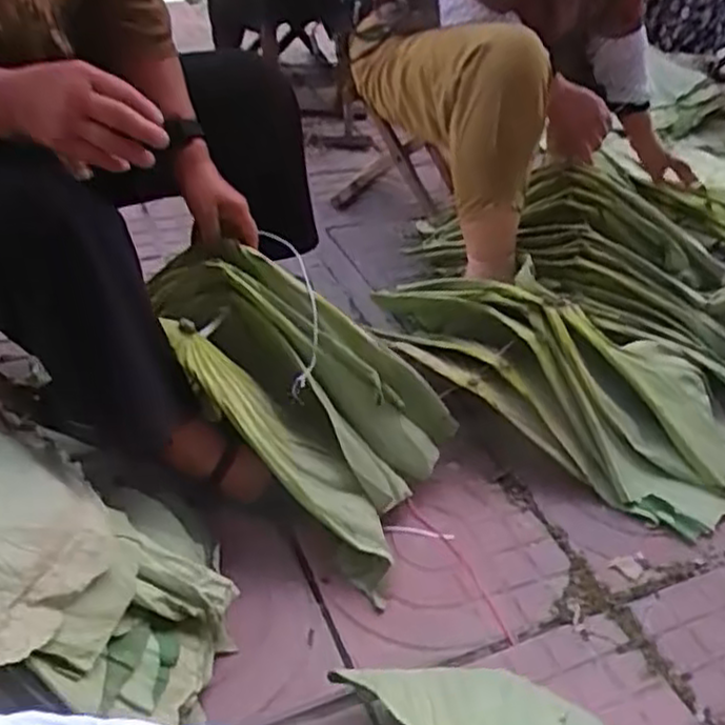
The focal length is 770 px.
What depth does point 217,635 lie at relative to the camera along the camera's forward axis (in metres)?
0.78

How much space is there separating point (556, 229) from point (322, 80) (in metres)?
1.07

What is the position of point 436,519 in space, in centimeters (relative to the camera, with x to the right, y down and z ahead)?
(9.0, 19.1, 93.8)

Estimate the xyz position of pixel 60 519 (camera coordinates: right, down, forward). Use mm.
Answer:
(-255, 133, 665)

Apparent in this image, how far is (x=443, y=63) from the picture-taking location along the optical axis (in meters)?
1.09

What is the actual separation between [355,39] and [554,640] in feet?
3.18

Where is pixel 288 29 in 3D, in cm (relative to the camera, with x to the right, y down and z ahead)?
(-19.0, -85.8, 201.2)

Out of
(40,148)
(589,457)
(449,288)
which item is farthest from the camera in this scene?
(449,288)

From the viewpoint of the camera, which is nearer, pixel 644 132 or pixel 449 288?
pixel 449 288

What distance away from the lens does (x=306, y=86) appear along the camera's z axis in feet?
6.84

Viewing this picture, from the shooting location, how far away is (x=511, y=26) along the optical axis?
104.1cm

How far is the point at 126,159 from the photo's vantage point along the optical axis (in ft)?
2.34

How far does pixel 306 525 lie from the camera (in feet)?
2.92

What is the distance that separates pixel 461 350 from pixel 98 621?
55.1cm

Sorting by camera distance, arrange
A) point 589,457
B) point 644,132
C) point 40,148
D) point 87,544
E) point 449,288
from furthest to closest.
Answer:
point 644,132, point 449,288, point 589,457, point 40,148, point 87,544

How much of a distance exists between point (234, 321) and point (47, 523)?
0.38 meters

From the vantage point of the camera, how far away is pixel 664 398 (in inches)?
39.98

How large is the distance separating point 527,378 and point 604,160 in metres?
0.87

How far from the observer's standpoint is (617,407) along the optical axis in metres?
1.00

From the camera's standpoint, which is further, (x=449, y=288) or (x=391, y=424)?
(x=449, y=288)

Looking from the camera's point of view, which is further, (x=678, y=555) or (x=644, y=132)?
(x=644, y=132)

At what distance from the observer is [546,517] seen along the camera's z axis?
94.3cm

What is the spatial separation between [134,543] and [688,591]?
61.3cm
